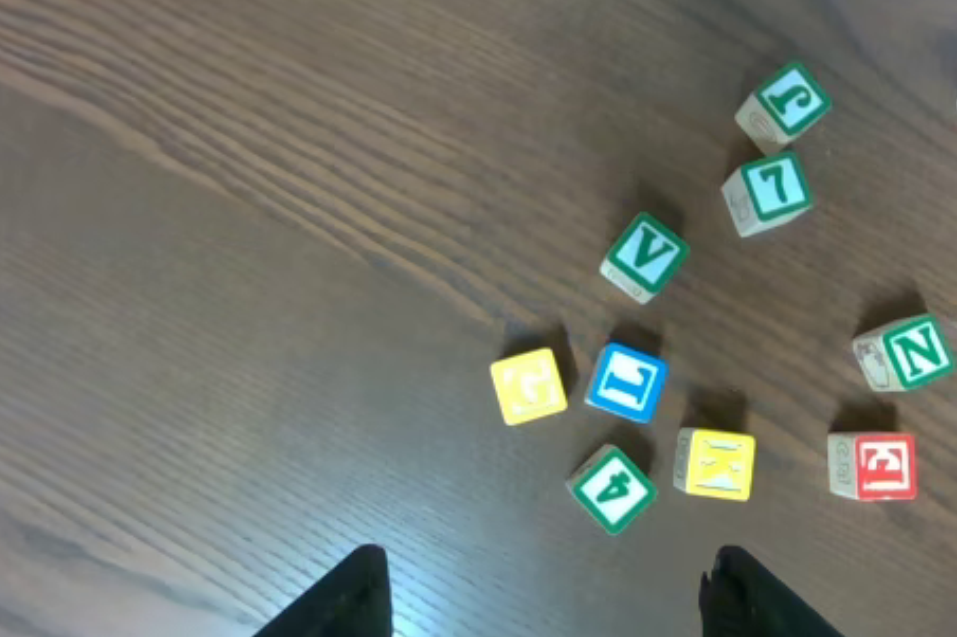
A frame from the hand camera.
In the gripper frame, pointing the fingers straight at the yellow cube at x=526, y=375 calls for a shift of 8 mm left and 83 mm down.
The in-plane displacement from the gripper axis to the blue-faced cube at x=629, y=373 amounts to 41 mm right and 83 mm down.
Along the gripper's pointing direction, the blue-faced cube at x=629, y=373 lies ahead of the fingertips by 214 mm.
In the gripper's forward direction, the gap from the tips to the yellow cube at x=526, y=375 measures 212 mm.
